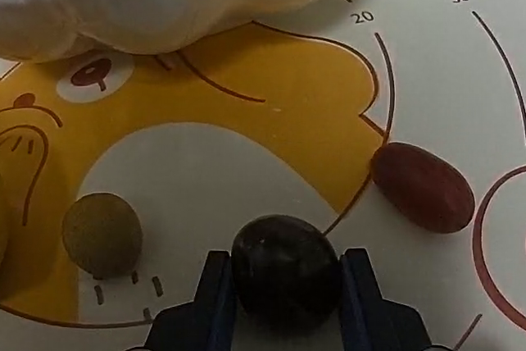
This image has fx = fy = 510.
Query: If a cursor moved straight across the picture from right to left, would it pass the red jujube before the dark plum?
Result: yes
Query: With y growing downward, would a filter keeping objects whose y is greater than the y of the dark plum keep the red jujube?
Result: no
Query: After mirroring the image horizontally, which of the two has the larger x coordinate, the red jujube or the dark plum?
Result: the dark plum
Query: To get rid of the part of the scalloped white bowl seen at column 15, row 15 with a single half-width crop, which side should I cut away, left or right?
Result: left
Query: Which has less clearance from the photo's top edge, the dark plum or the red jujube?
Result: the red jujube
